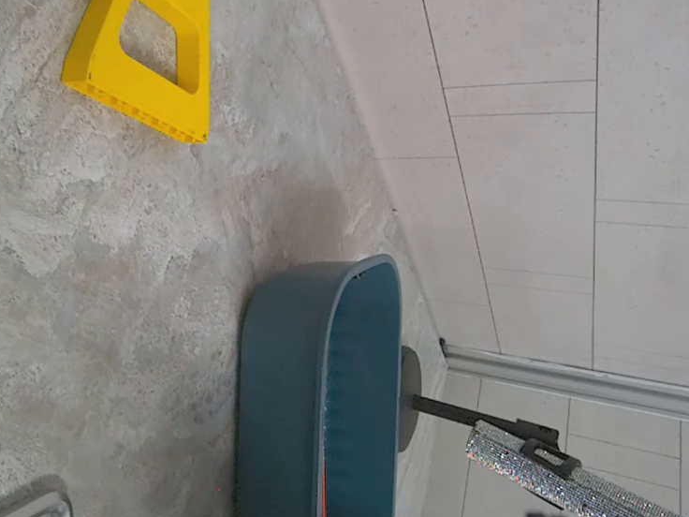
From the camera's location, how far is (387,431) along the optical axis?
0.535 m

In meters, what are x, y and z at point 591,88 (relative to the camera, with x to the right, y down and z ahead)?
(0.193, -0.131, 0.540)

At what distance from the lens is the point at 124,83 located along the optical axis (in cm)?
26.1

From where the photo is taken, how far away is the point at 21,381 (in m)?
0.245

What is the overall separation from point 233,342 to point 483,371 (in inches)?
26.75

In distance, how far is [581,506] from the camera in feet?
2.079

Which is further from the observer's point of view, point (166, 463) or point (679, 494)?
point (679, 494)

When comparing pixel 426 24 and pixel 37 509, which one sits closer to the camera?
pixel 37 509

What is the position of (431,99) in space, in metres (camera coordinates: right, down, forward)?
(0.075, -0.139, 0.592)

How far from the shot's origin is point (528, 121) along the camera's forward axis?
590mm

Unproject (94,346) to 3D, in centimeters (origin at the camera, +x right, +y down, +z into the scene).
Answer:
(-11.8, 3.8, 28.2)

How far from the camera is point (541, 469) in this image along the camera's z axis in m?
0.650

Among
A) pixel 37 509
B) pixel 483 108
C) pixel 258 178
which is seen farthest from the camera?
pixel 483 108

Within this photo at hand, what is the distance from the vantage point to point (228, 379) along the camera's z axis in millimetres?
406

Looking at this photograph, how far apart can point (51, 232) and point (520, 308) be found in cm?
72.0

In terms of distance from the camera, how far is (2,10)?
21.3cm

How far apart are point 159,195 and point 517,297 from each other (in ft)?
2.051

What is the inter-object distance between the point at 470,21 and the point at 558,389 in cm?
62.4

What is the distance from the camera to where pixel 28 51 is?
0.227 metres

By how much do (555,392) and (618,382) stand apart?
82 mm

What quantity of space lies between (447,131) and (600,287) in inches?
11.40

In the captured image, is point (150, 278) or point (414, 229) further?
point (414, 229)

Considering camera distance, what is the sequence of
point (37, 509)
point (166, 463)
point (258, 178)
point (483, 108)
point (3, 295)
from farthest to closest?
point (483, 108) → point (258, 178) → point (166, 463) → point (37, 509) → point (3, 295)
